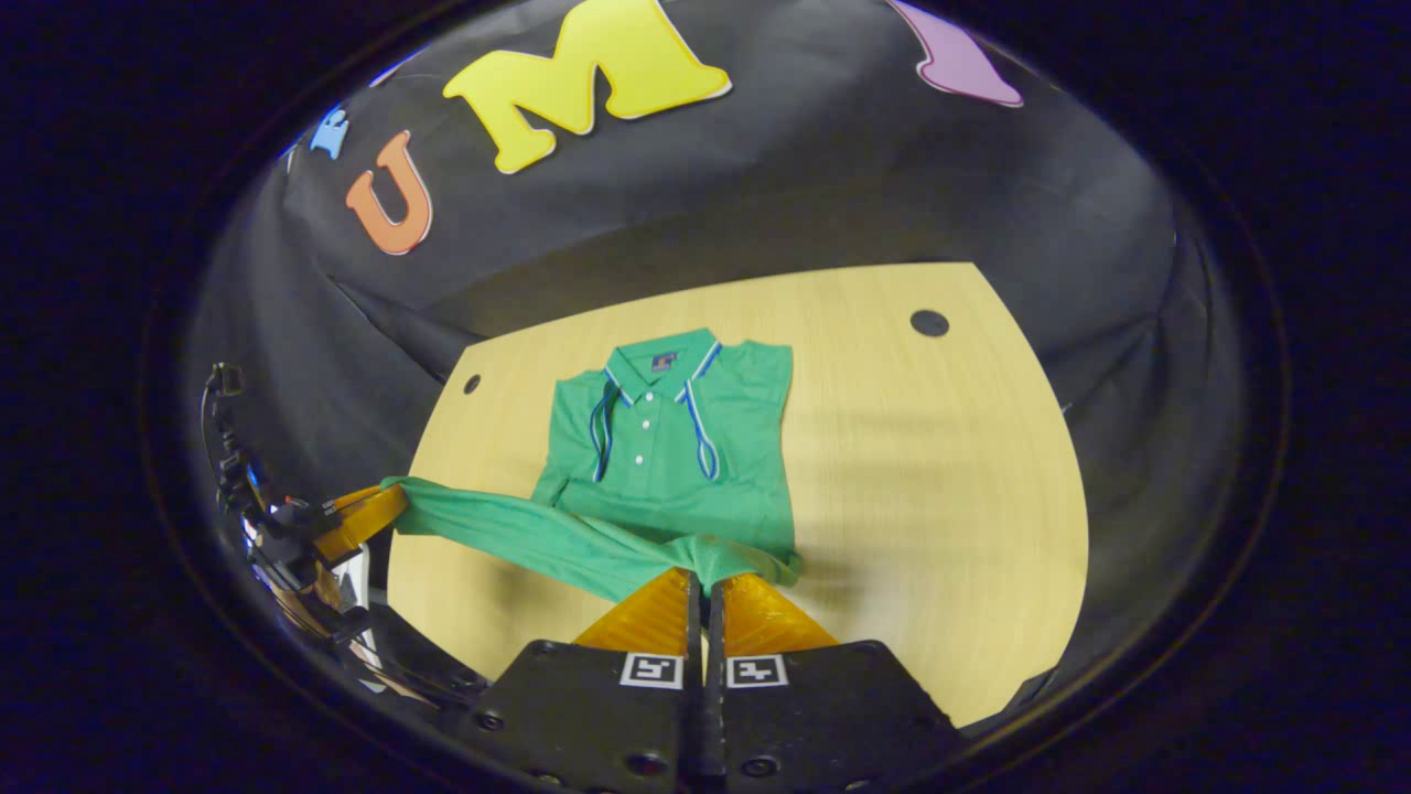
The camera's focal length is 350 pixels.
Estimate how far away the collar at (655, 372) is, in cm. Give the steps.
Real size ~ 14.7 cm
Edges: (613, 382), (713, 359)
Size in the image = sqrt((713 - 613)**2 + (382 - 359)**2) = 103 px
Distance from the camera = focal length * real size / size in the image = 350 * 14.7 / 103 = 50.0 cm
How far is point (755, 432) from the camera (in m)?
0.393
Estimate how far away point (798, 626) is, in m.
0.084
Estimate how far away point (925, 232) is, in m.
0.390
